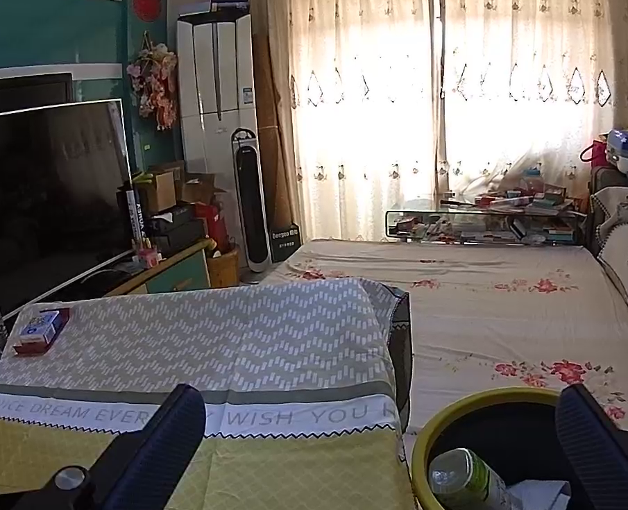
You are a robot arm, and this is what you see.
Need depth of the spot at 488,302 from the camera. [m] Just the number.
1.70
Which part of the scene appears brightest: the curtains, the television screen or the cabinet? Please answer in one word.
Curtains
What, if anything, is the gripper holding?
The gripper is not holding anything between its fingers.
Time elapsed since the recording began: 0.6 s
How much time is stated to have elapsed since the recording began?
0.6 seconds
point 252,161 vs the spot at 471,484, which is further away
point 252,161
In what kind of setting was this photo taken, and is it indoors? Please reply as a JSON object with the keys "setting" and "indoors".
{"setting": "room in a home", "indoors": true}
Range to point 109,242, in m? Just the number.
2.11
